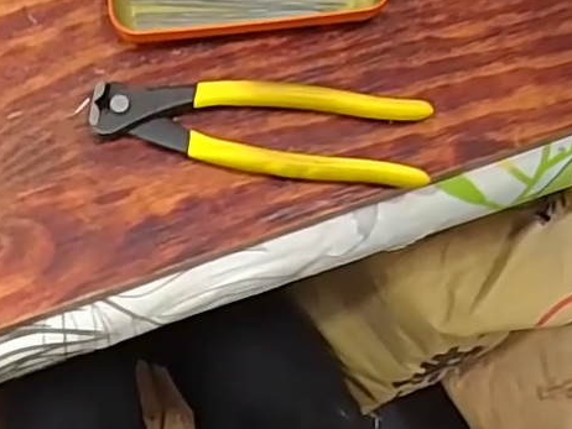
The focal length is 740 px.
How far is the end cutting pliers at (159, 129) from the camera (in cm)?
36.8
